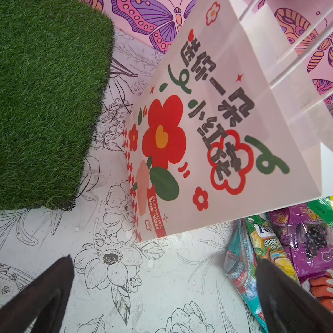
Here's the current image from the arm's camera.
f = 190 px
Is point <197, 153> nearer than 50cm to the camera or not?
Yes.
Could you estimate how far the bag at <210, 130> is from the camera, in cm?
17.7cm.
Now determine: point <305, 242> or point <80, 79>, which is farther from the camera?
Point <305, 242>.
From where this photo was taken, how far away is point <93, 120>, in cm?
34.7cm.
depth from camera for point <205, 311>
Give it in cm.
32.2cm.
